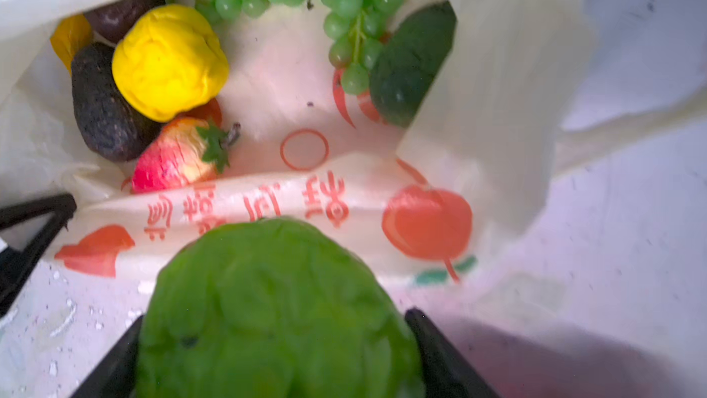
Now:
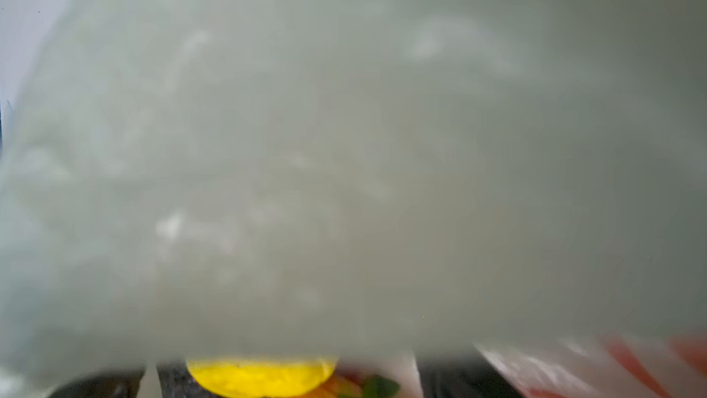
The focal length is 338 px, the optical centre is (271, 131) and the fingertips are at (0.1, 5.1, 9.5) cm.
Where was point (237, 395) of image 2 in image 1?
[140, 106]
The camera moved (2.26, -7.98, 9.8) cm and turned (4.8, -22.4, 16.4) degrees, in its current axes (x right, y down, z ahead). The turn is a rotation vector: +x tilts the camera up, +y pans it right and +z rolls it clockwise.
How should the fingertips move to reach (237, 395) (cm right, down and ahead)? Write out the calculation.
Same point in image 1: (140, 106)
Lens distortion: small, but non-square pixels can throw off triangulation
Estimated depth: about 13.7 cm
Right of the camera: about -1.4 cm
Down from the camera: about 10.0 cm
From the fingertips = (right, down, depth) - fingertips = (-1.4, 10.0, 13.7) - (0.1, 5.1, 9.5) = (-1.5, 4.9, 4.2) cm
Between the fingers? no
